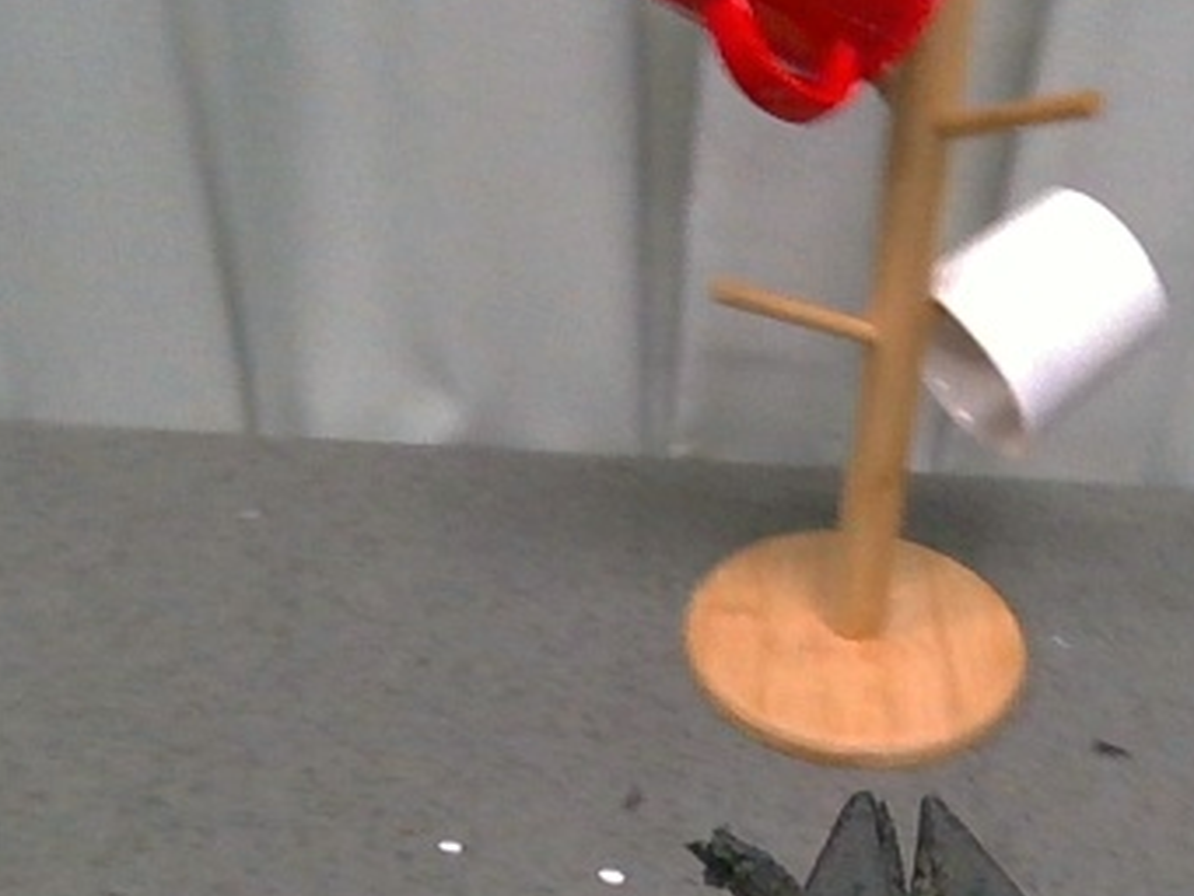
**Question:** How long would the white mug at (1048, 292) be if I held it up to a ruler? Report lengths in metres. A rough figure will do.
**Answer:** ~0.09 m

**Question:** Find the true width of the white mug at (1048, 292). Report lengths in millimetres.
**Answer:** ~61 mm

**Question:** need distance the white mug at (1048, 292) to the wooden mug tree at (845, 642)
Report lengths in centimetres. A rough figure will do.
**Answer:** ~15 cm

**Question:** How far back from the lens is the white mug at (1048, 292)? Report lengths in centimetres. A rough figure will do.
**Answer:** ~45 cm

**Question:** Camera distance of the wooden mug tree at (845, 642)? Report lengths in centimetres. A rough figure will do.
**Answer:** ~52 cm

